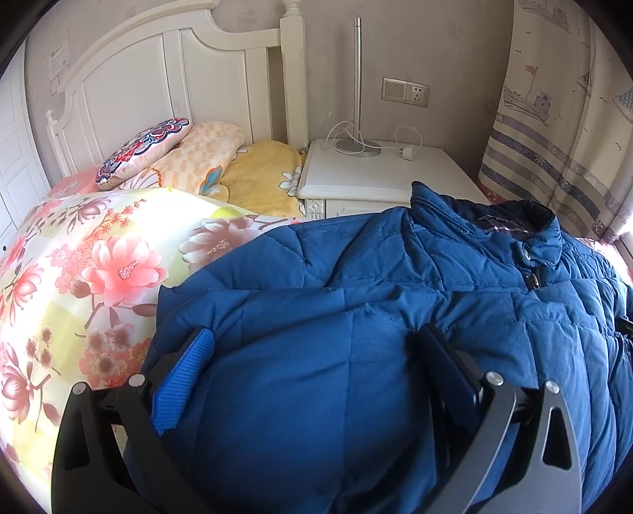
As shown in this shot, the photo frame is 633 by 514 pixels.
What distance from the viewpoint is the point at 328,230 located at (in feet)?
0.60

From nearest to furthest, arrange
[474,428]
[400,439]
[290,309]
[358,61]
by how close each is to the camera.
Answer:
[474,428], [400,439], [290,309], [358,61]

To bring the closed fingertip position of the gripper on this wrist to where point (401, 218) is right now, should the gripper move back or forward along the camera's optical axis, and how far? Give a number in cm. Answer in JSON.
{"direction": "forward", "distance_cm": 6.1}

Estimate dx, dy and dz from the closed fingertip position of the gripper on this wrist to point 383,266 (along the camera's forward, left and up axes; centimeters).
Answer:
(2.0, -4.3, 3.1)

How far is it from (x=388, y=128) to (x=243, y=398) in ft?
3.02

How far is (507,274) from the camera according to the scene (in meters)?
0.14

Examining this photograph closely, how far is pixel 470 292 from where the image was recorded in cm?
13.1

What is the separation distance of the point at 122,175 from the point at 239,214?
538mm

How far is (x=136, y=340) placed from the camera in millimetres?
138

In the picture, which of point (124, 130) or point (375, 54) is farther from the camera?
point (124, 130)

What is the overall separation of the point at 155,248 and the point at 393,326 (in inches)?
8.22

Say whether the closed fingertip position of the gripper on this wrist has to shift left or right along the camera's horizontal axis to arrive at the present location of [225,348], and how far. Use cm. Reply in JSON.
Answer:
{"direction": "left", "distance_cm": 4.3}

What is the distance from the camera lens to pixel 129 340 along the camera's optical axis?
0.448ft

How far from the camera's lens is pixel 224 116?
0.73 meters

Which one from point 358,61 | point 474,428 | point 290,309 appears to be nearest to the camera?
point 474,428

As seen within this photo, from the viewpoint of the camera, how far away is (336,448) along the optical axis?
7.0 centimetres

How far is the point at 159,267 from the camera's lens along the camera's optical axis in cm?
18.4

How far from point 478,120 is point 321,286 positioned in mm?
1009

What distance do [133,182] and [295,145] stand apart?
552 mm

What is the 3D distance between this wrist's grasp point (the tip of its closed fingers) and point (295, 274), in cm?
3.5

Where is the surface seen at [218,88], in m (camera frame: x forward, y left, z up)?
(0.652, 0.340, 0.606)

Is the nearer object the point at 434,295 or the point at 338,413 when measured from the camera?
the point at 338,413

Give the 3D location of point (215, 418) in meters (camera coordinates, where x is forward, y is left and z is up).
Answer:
(0.076, 0.039, -0.062)

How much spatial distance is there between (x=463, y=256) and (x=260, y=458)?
173 mm

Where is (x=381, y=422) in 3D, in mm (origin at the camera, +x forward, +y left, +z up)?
(79, -26, -64)

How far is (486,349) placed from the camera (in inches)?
3.98

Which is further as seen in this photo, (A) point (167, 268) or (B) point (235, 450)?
(A) point (167, 268)
